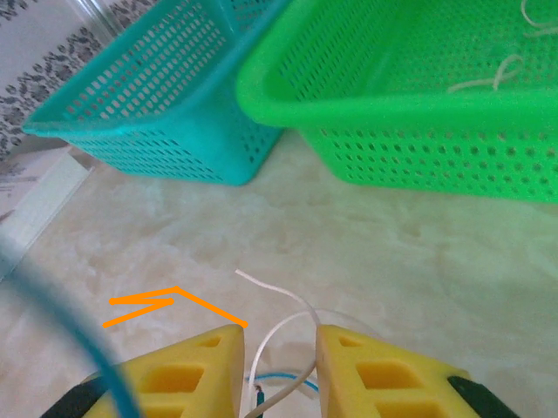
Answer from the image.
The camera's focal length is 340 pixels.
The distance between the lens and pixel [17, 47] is 21.7 inches.
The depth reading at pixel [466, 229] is 7.8 inches.
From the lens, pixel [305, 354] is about 7.5 inches away.
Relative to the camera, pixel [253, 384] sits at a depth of 7.5 inches.
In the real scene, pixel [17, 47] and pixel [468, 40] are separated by 25.8 inches, point to point.
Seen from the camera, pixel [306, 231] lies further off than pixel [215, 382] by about 7.2 inches.
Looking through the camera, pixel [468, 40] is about 11.8 inches away.
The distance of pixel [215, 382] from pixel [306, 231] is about 7.4 inches.
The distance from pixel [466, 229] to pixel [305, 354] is 4.6 inches.
